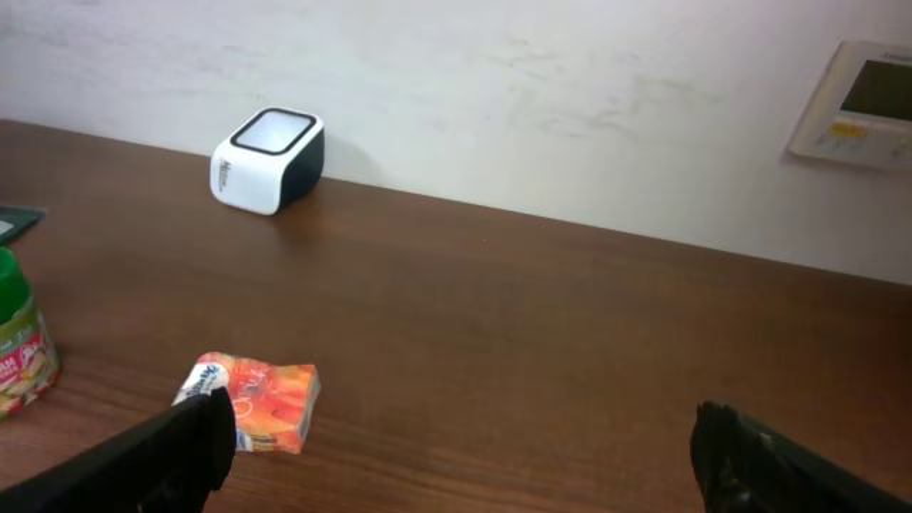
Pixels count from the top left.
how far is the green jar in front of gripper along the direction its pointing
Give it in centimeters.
14.2 centimeters

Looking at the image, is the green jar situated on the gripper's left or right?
Left

